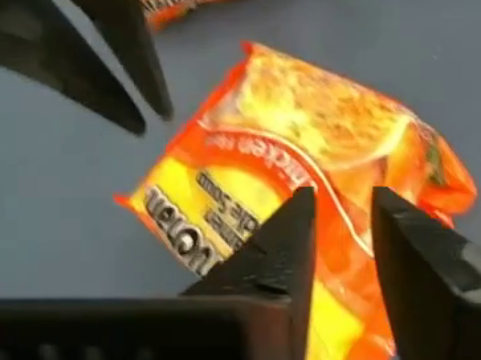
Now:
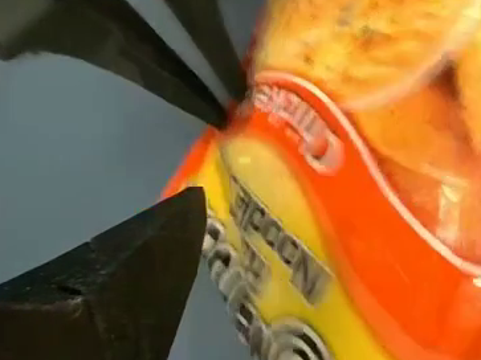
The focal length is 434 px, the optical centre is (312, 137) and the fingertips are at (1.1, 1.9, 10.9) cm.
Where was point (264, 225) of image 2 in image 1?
[238, 212]
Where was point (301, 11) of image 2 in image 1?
[286, 94]
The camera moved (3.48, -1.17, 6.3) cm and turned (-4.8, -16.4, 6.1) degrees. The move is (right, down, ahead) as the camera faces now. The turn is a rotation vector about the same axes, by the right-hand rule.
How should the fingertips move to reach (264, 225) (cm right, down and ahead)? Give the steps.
In image 1: (238, 212)
Lens distortion: small
Without the rotation = (238, 212) rotated by (4.8, 16.4, -6.1) degrees = (369, 175)
Parallax in x = 369 - 264 = 105 px
Pixels from centre = 369 - 312 = 57 px
Depth = (focal length × move right - pixels from centre × move ahead) / parallax = (434 × 3.48 - 57 × 6.3) / 105 = (1510.32 - 359.1) / 105 = 1151.22 / 105 = 11.0 cm
Right of the camera = (x - centre x) × depth / focal length = (264 - 312) × 11.0 / 434 = -1.2 cm
Down from the camera = (y - centre y) × depth / focal length = (225 - 137) × 11.0 / 434 = 2.2 cm
From the fingertips = (right, down, depth) - fingertips = (-1.2, 2.2, 11.0) - (1.1, 1.9, 10.9) = (-2.3, 0.3, 0.1) cm
If I closed now, would that point be between the fingertips? maybe
